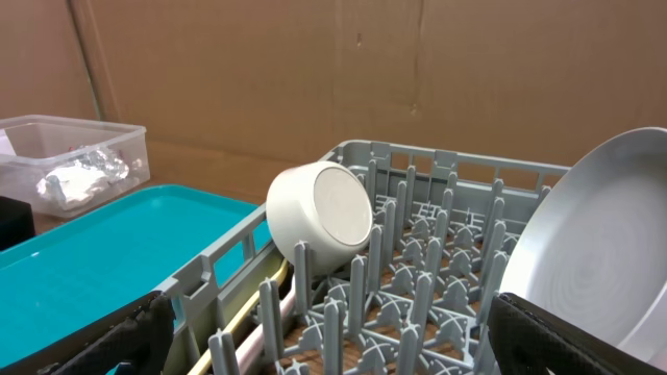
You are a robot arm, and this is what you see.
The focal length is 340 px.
* **the grey plate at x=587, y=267 depth along approach from fingertips (meters):** 0.119
* **lateral correction for the grey plate:** right
